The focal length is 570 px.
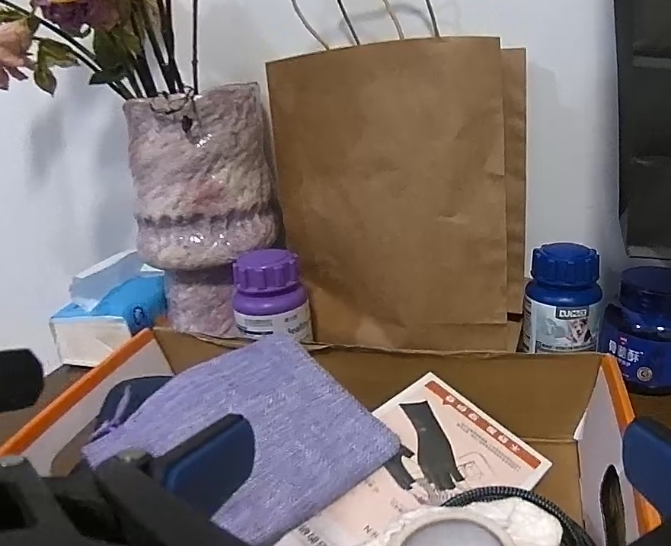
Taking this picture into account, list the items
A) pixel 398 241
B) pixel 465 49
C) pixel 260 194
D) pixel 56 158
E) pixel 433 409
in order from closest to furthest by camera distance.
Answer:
pixel 433 409
pixel 465 49
pixel 398 241
pixel 260 194
pixel 56 158

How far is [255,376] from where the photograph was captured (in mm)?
290

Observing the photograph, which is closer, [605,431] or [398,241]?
[605,431]

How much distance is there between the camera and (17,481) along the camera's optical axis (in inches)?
2.95

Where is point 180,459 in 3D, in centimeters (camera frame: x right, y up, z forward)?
(-3.1, -3.5, 10.2)

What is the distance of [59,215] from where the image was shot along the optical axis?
721 mm

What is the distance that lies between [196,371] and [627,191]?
0.903 ft

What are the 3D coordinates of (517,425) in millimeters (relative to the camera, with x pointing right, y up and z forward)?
(117, -101, 348)

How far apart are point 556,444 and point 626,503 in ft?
0.422

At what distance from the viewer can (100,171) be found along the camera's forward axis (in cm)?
65.9

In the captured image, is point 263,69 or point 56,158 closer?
point 263,69

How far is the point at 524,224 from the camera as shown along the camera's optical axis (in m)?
0.426

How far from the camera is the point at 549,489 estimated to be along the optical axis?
302mm

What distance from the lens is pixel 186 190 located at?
44.7 centimetres

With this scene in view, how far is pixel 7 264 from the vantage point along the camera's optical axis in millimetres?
821

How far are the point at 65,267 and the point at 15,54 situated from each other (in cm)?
40.3

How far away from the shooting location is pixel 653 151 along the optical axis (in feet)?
0.980

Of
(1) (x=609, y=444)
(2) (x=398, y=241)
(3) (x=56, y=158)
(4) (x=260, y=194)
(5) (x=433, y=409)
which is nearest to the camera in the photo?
(1) (x=609, y=444)

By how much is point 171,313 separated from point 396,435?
11.60 inches

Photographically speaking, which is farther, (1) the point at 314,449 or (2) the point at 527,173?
(2) the point at 527,173

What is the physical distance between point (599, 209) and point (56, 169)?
0.661 metres

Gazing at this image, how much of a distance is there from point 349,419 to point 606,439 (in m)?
0.139

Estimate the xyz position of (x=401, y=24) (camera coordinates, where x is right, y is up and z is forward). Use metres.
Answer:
(0.050, 0.213, 0.450)
